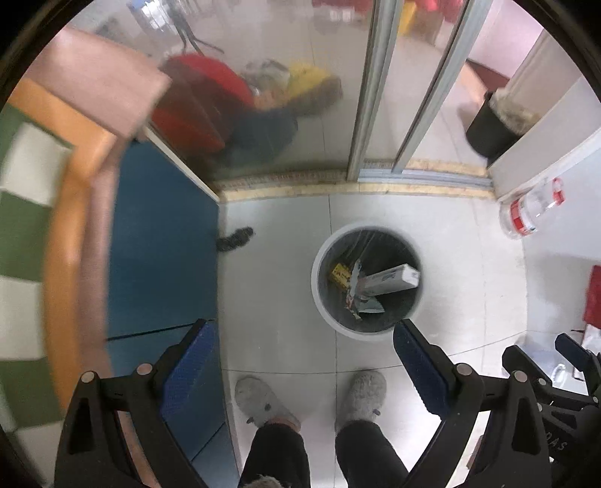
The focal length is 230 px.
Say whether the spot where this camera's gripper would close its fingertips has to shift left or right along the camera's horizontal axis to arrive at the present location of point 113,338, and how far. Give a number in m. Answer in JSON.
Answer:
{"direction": "left", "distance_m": 0.277}

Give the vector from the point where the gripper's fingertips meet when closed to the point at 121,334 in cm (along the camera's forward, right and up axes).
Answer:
(12.4, -27.7, -8.8)

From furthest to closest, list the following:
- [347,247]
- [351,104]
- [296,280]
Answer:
[296,280] → [347,247] → [351,104]

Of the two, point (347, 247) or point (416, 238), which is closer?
point (347, 247)

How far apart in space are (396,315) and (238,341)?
52.8 centimetres

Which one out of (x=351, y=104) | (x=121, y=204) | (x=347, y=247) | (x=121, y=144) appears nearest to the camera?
(x=121, y=144)

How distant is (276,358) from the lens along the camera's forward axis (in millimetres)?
725

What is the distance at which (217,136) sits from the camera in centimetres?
55.0

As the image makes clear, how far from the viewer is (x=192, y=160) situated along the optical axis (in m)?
0.646

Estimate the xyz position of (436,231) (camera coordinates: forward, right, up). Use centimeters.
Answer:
(76.8, 50.7, 8.3)

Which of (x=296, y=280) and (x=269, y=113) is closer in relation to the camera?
(x=269, y=113)

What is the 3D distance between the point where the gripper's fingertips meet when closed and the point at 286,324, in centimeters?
64.9

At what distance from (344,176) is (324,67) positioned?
1.541 feet

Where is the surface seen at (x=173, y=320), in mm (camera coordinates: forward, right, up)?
(421, -274, -142)

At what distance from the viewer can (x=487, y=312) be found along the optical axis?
2.280 ft

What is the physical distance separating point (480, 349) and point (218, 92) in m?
1.213

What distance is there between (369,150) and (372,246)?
1.116 ft

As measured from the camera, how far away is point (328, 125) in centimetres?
53.3

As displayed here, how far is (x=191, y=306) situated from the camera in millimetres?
505

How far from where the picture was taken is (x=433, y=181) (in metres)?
0.798

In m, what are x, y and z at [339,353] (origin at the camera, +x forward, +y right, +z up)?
(0.715, 0.123, -0.334)

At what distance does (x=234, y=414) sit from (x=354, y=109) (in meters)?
1.037

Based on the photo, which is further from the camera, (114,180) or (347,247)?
(347,247)

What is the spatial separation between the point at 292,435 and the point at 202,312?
407 mm

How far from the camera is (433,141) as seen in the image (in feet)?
2.733

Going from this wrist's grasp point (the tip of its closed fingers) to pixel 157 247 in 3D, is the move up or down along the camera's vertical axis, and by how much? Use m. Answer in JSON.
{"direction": "up", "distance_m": 0.047}

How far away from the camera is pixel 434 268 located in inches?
29.39
